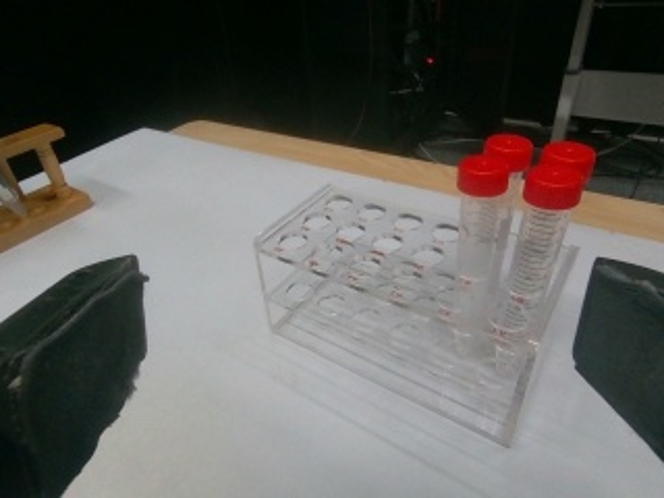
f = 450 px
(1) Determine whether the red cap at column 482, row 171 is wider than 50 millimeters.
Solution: no
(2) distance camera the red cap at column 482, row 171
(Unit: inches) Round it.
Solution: About 7 inches.
